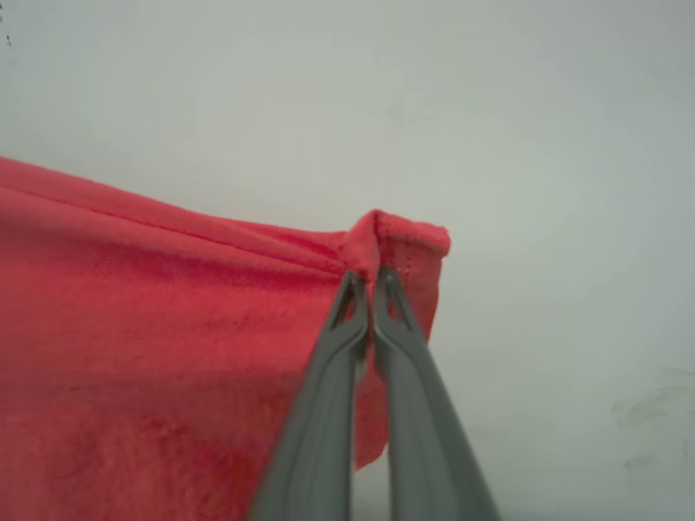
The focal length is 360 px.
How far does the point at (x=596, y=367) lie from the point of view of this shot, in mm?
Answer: Looks like 367 mm.
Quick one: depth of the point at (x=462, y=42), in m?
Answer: It's 0.374 m away.
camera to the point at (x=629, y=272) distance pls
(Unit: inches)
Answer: About 12.9 in from the camera.
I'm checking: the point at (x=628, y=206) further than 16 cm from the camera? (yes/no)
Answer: Yes
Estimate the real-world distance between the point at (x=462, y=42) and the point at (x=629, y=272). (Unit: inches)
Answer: Roughly 11.8 in in a straight line.
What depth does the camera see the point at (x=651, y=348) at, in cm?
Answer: It's about 35.2 cm away.
